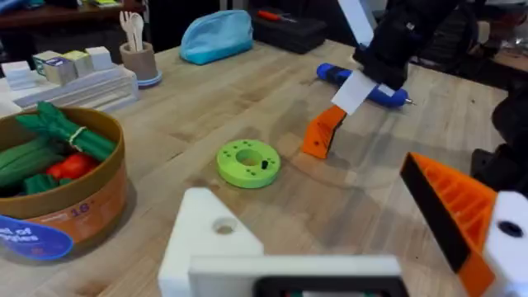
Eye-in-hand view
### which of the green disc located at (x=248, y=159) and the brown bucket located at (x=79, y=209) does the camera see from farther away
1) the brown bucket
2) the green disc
2)

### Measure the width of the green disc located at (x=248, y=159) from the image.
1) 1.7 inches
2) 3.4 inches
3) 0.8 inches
2)

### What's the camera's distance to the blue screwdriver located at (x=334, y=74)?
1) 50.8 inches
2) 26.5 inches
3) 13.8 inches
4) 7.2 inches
2)

